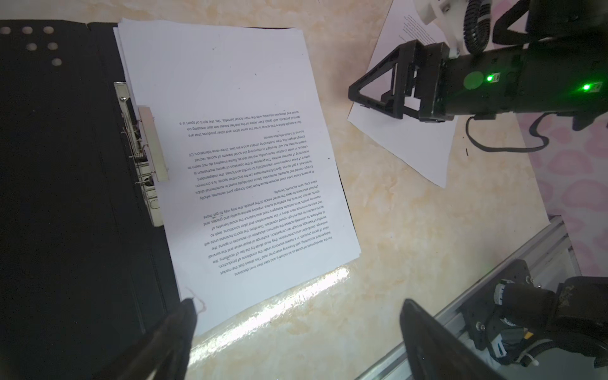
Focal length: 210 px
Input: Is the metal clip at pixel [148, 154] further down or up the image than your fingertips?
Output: Up.
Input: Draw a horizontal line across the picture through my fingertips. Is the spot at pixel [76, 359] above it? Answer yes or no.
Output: No.
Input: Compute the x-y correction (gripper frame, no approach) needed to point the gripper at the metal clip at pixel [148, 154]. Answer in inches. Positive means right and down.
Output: [-5.7, -0.9]
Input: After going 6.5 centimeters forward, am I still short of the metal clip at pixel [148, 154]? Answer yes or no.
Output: Yes.
